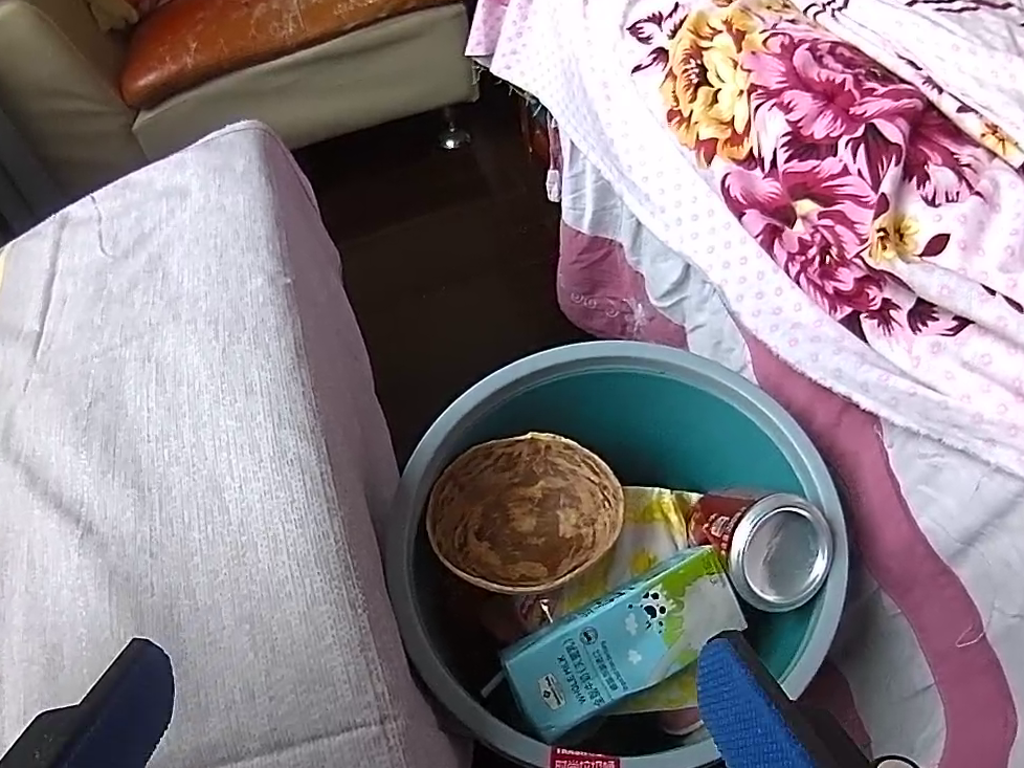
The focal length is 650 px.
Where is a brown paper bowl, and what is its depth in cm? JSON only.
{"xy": [525, 512], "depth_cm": 36.5}
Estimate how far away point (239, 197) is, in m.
0.413
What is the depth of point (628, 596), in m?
0.297
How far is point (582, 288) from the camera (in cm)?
65.7
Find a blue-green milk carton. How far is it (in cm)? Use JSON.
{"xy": [646, 631], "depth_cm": 29.6}
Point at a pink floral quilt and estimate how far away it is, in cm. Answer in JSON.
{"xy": [885, 158], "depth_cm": 23.9}
